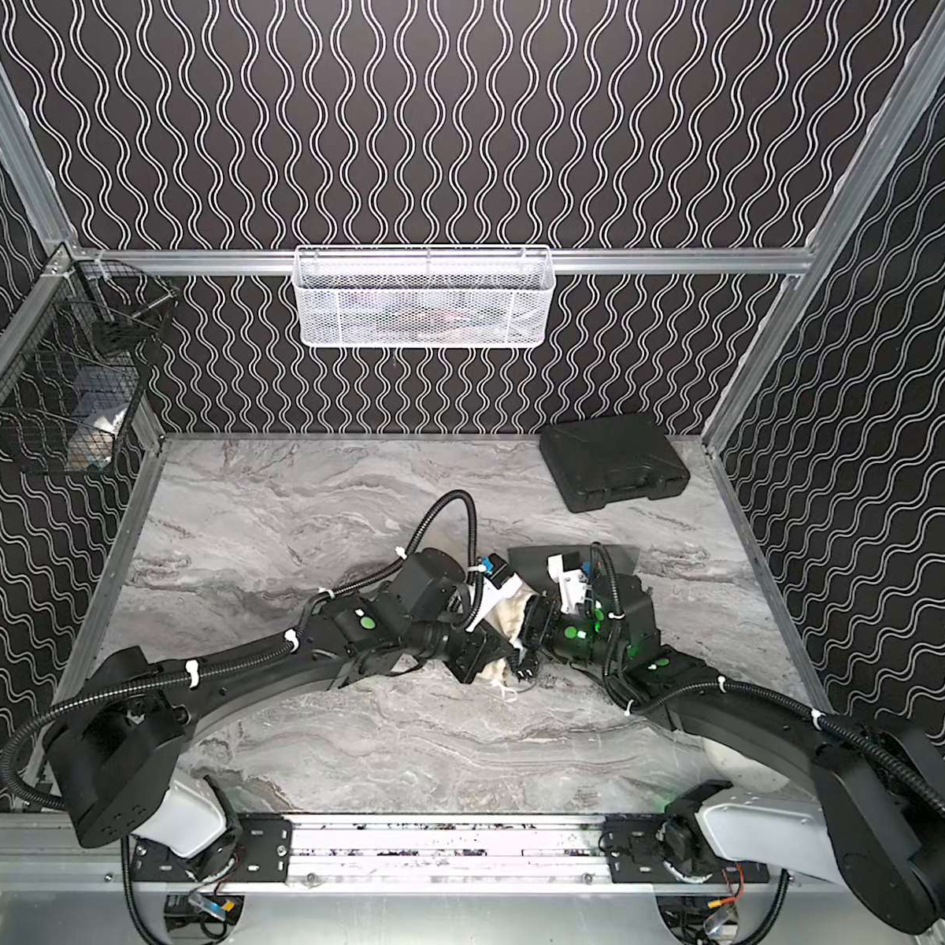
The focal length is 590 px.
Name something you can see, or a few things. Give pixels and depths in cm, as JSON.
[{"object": "black wire basket", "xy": [91, 318], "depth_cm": 97.9}, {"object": "black plastic case", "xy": [598, 461], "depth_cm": 111.9}]
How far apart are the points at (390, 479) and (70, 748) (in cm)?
77.8
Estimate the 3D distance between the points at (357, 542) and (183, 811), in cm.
55.4
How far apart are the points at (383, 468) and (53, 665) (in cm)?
65.8
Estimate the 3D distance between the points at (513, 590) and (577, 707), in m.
0.29
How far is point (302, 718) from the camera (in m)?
0.87
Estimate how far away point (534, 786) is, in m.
0.81
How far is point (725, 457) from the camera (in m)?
1.25
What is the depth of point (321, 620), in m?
0.58
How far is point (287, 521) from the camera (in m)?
1.10
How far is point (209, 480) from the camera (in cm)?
115.9
